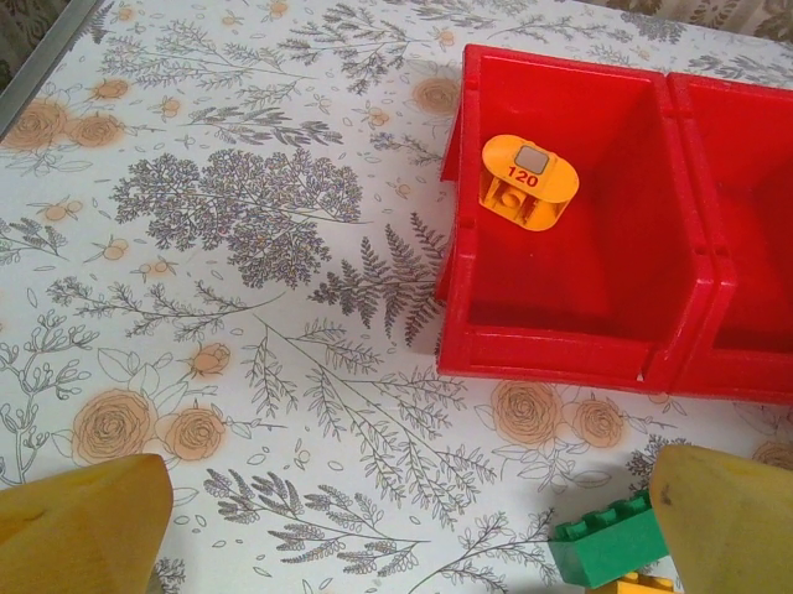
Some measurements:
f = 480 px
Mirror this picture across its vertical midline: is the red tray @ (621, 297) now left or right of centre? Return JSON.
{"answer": "left"}
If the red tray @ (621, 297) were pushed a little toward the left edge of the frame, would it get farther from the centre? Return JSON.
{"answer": "no"}
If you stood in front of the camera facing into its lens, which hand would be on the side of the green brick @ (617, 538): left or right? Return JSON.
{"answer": "left"}
